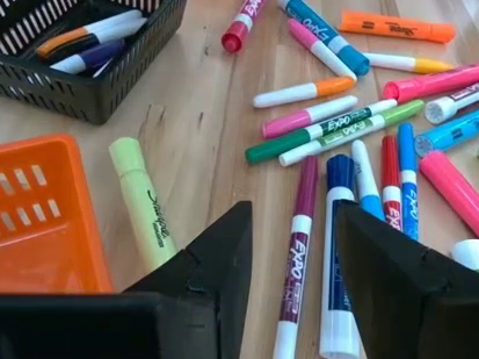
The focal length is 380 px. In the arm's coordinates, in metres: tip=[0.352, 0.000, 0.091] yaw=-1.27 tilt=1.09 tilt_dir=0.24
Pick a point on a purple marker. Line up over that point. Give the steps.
Purple marker: pixel (287, 336)
Going straight down, the gripper lands at: (261, 331)
Offset right in the image ≈ 0.011 m
Offset up in the image ≈ -0.004 m
Image right, in the arm's axes = (cos(yaw), sin(yaw)) = (cos(-1.27), sin(-1.27)) = (0.296, -0.955)
Image up, in the arm's axes = (-sin(yaw), cos(yaw)) = (0.955, 0.296)
Move = offset right × image right + offset up × image up = 0.011 × (0.296, -0.955) + (-0.004) × (0.955, 0.296) = (-0.001, -0.012) m
Goal = tip + move = (0.352, 0.000) + (-0.001, -0.012) = (0.351, -0.012) m
Distance to move = √((-0.001)² + (-0.012)²) = 0.012 m
Lined up already (within 0.02 m)? 0.012 < 0.02, so yes
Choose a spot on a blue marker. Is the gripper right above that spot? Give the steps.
Blue marker: pixel (291, 4)
Going straight down, the gripper lands at: (261, 331)
Offset right in the image ≈ 0.025 m
Offset up in the image ≈ 0.284 m
Image right, in the arm's axes = (cos(yaw), sin(yaw)) = (cos(-1.27), sin(-1.27)) = (0.296, -0.955)
Image up, in the arm's axes = (-sin(yaw), cos(yaw)) = (0.955, 0.296)
Move = offset right × image right + offset up × image up = 0.025 × (0.296, -0.955) + 0.284 × (0.955, 0.296) = (0.279, 0.060) m
Goal = tip + move = (0.352, 0.000) + (0.279, 0.060) = (0.631, 0.060) m
Distance to move = √(0.279² + 0.060²) = 0.285 m
Lined up (within 0.02 m)? 0.285 ≥ 0.02, so no
